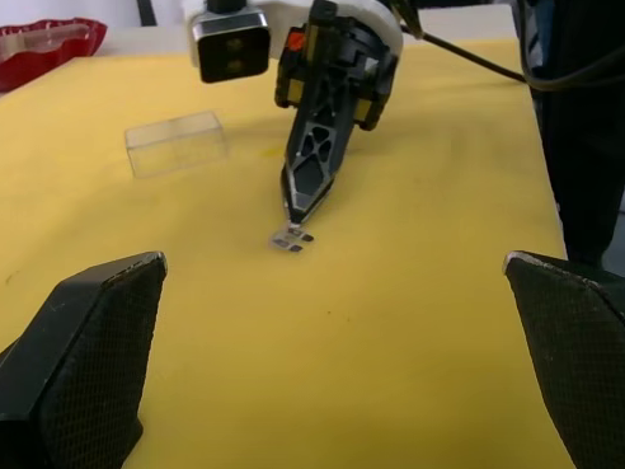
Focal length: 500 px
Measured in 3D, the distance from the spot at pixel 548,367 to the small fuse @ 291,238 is 169 millimetres.
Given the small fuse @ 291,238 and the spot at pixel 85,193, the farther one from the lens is the spot at pixel 85,193.
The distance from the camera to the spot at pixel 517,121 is 341 millimetres.
